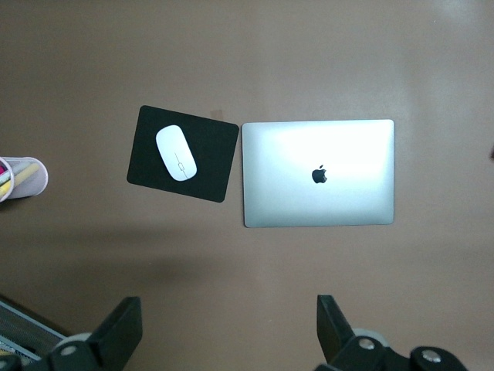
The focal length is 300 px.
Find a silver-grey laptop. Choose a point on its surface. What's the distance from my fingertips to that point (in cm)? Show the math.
Where the fingertips would meet: at (230, 302), depth ≈ 16.4 cm
Silver-grey laptop: at (314, 173), depth ≈ 60.1 cm
Forward = object depth - fingertip depth = 60.1 - 16.4 = 43.7 cm
Right of the fingertips ≈ 14.1 cm
Down from the fingertips ≈ -9.3 cm
Total distance = √(forward² + right² + down²) = √(43.7² + 14.1² + (-9.3)²) = 46.9 cm
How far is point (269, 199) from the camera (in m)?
0.608
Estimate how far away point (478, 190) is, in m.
0.602
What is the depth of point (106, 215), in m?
0.622
